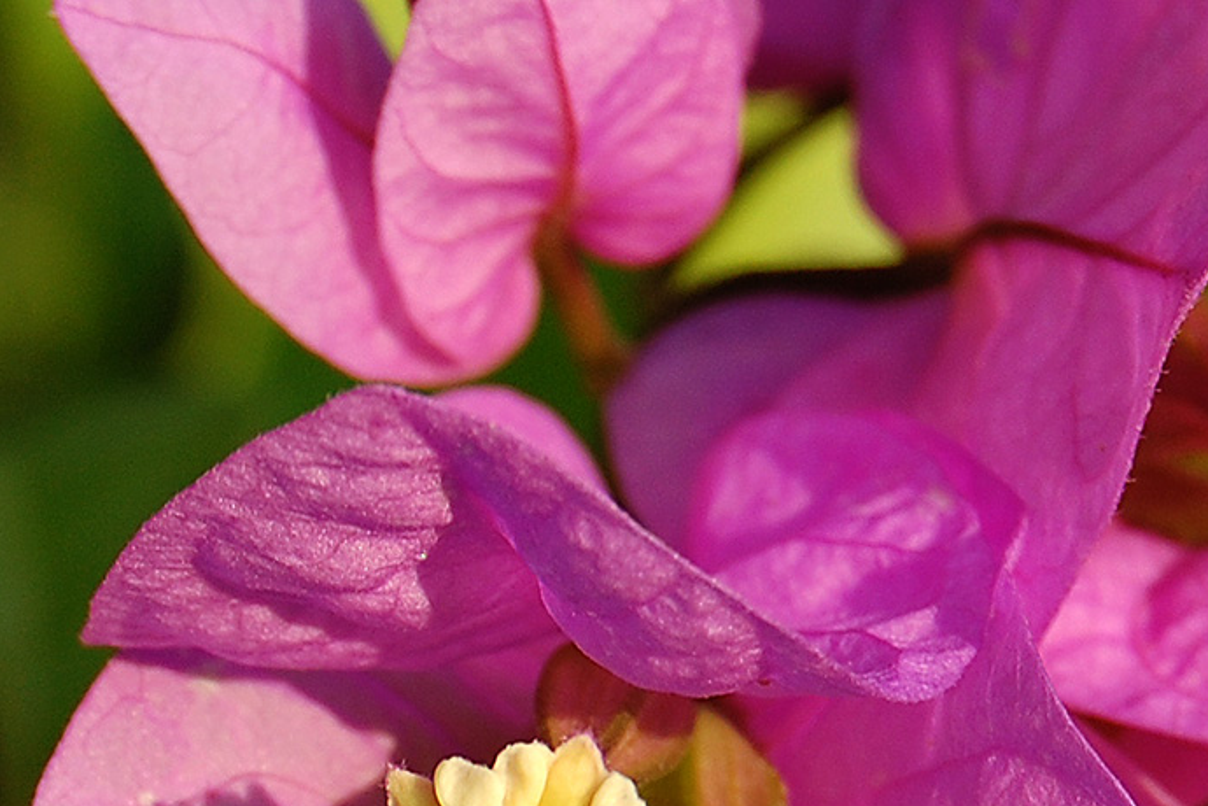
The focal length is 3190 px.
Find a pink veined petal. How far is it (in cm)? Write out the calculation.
Position in the image: (492, 570)
Edges: (142, 535), (976, 612)
Size in pixels = √((976 − 142)² + (612 − 535)²) = 838 px
Real size ≈ 2.2 cm
Distance = focal length × real size ÷ size in pixels = 3190 × 2.2 ÷ 838 = 8.4 cm
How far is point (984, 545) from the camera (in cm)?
8.8
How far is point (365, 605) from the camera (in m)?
0.087
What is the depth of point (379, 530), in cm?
8.4
